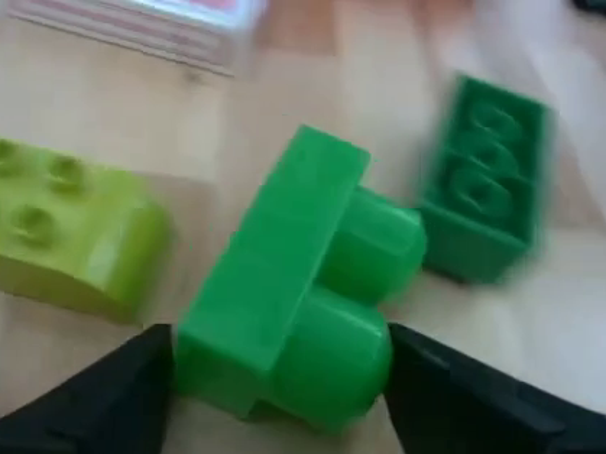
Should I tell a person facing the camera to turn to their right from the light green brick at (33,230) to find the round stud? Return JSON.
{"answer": "no"}

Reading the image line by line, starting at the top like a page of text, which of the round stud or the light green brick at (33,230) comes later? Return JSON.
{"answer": "the round stud"}

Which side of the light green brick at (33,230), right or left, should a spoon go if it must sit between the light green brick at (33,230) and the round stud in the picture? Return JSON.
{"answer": "right"}

